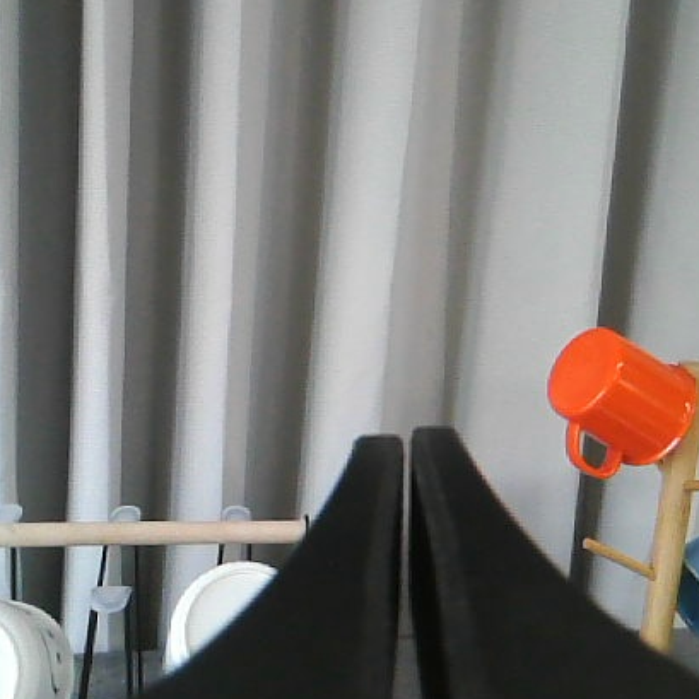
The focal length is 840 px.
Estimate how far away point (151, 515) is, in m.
0.678
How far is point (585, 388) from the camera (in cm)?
52.9
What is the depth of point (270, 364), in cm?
68.3
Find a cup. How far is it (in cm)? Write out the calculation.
Location: (614, 392)
Edges: (551, 377), (677, 442)
Span in pixels = √((677 - 551)² + (442 - 377)²) = 142 px
Physical span ≈ 8.7 cm
Distance from the camera = focal length × physical span / span in pixels = 840 × 8.7 / 142 = 51.5 cm
